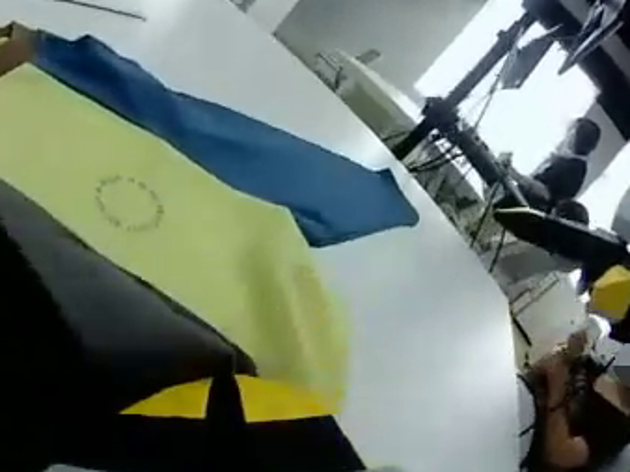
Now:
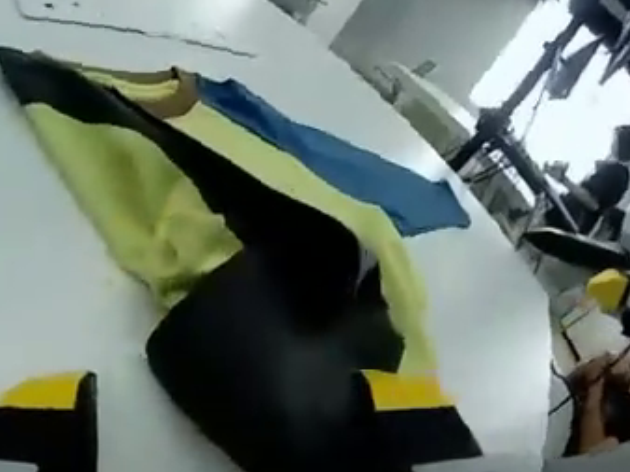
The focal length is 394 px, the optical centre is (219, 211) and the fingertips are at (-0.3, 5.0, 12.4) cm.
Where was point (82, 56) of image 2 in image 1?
out of view
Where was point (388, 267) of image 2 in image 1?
[273, 296]
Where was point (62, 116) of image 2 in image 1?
out of view
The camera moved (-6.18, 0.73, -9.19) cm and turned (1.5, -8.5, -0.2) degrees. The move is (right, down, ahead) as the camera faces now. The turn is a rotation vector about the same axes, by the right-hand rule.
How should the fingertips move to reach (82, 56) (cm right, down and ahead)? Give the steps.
In image 1: out of view, so can't triangulate
Depth by eye ≈ 27.2 cm
Right of the camera ≈ -10.4 cm
Down from the camera ≈ -11.8 cm
Offset = (right, down, depth) - fingertips = (-10.4, -11.8, 27.2) - (-0.3, 5.0, 12.4) = (-10.1, -16.8, 14.8) cm
Between the fingers? no
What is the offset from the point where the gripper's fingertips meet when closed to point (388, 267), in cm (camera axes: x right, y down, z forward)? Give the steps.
In image 1: (273, 296)
Lens distortion: noticeable, but triangulation still works here
With the camera's turn undone = (273, 296) rotated by (-1.5, 8.5, 0.2) degrees = (334, 310)
Disparity in x = 334 - 388 = -54 px
Pixels from centre = 334 - 219 = 115 px
Depth = (focal length * move right - pixels from centre * move ahead) / disparity = (394 * (-6.18) - 115 * (-9.19)) / (-54) = (-2434.92 - (-1056.85)) / (-54) = -1378.07 / (-54) = 25.5 cm
Right of the camera ≈ 11.8 cm
Down from the camera ≈ 3.9 cm
Offset = (right, down, depth) - fingertips = (11.8, 3.9, 25.5) - (-0.3, 5.0, 12.4) = (12.1, -1.1, 13.1) cm
Between the fingers? no
